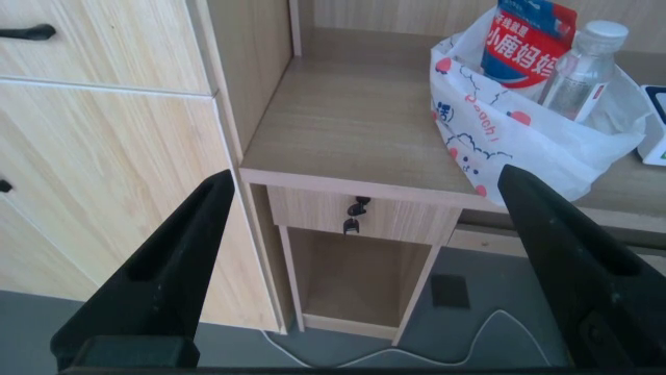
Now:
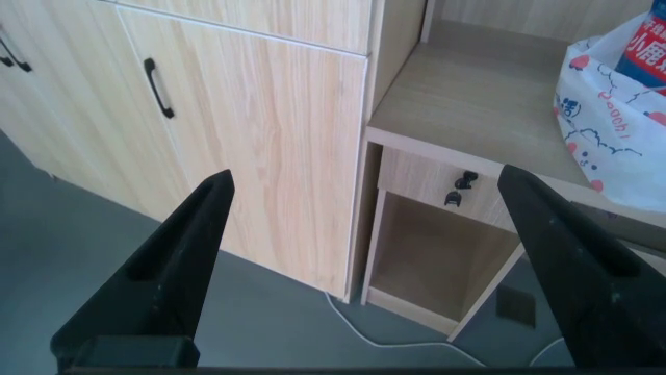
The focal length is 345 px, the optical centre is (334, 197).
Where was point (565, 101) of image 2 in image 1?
[439, 105]
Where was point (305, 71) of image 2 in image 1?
[149, 120]
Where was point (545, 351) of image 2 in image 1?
[483, 329]
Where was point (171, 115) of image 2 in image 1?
[7, 187]
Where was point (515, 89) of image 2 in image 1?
[395, 95]
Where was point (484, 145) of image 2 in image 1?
[368, 166]
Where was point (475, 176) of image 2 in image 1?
[367, 200]
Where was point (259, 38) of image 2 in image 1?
[80, 90]
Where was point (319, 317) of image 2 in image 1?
[258, 357]
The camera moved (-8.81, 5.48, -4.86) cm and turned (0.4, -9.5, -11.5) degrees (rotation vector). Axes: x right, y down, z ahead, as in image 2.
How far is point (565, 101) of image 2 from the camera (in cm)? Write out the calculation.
Match in image 1: (439, 105)
Lens distortion: small
Corrected for the turn = (439, 105) rotated by (-0.4, 9.5, 11.5) degrees = (523, 131)
Disparity in x = 523 - 565 = -42 px
Pixels from centre = 523 - 334 = 189 px
Depth = (focal length × move right - pixels from centre × move ahead) / disparity = (345 × (-8.81) - 189 × (-4.86)) / (-42) = (-3039.45 - (-918.54)) / (-42) = -2120.91 / (-42) = 50.5 cm
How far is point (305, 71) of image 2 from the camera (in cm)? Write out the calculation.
Match in image 1: (149, 120)
Lens distortion: small
Corrected for the turn = (149, 120) rotated by (-0.4, 9.5, 11.5) degrees = (234, 100)
Disparity in x = 234 - 305 = -71 px
Pixels from centre = 234 - 334 = -100 px
Depth = (focal length × move right - pixels from centre × move ahead) / disparity = (345 × (-8.81) - (-100) × (-4.86)) / (-71) = (-3039.45 - 486) / (-71) = -3525.45 / (-71) = 49.7 cm
